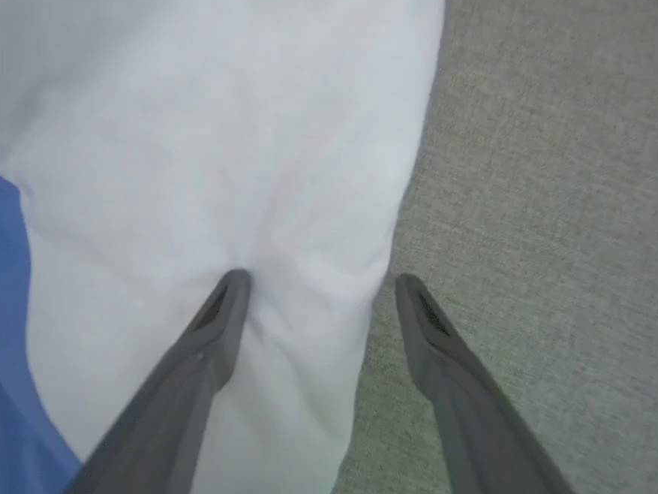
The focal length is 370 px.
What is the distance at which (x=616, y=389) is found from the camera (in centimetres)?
10.6

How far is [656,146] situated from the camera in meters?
0.11

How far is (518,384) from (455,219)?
0.05m

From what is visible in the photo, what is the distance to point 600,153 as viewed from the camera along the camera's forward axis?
4.46 inches

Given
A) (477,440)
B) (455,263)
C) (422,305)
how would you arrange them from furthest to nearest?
(455,263)
(422,305)
(477,440)

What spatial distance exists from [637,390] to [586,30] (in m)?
0.11

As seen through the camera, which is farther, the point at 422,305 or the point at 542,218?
the point at 542,218

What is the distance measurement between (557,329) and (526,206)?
37 millimetres

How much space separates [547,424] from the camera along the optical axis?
106 millimetres

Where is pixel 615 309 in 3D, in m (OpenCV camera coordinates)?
(0.083, 0.018, 0.109)

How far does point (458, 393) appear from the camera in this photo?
72 millimetres

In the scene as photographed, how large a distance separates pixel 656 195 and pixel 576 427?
7.1 cm

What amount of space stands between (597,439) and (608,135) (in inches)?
3.48

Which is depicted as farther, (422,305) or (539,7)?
(539,7)

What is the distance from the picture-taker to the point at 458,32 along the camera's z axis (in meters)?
0.12

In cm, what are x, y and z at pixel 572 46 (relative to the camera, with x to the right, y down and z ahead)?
(7.7, -6.4, 11.9)

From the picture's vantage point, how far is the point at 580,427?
10.5 centimetres

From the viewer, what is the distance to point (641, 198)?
0.11 metres

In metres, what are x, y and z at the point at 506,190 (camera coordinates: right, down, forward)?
(0.054, -0.017, 0.115)

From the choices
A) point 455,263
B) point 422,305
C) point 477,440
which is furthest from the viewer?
point 455,263

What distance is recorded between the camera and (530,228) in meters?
0.11

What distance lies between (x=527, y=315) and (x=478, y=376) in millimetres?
47

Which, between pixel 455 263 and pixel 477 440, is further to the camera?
pixel 455 263
